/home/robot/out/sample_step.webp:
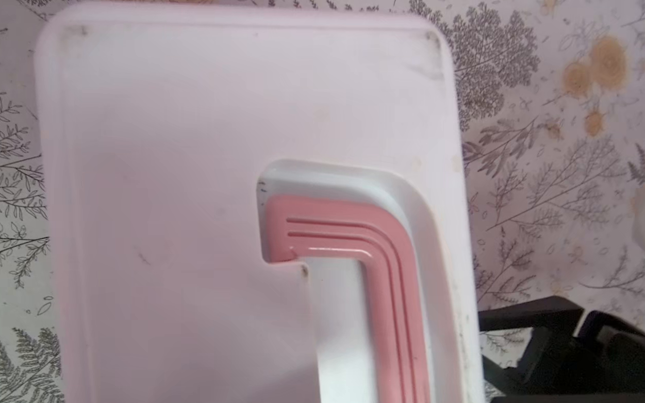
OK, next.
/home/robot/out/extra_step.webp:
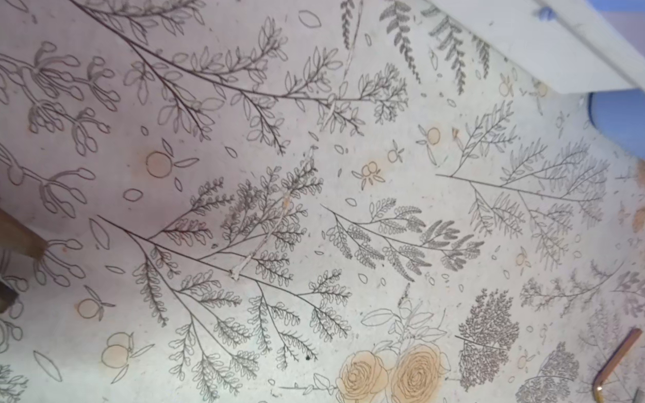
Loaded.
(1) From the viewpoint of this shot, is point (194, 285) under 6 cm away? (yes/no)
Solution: no
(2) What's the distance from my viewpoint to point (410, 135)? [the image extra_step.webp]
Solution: 18.1 cm
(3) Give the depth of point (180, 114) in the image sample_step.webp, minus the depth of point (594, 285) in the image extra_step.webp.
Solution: -18.6 cm
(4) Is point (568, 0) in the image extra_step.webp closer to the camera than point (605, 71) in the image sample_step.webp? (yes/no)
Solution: yes
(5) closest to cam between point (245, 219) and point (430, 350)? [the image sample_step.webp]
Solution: point (245, 219)
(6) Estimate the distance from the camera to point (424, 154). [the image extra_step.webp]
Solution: 18.7 cm
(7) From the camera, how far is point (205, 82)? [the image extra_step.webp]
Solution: 12.8 cm
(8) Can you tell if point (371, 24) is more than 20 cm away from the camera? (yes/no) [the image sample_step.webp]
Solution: no
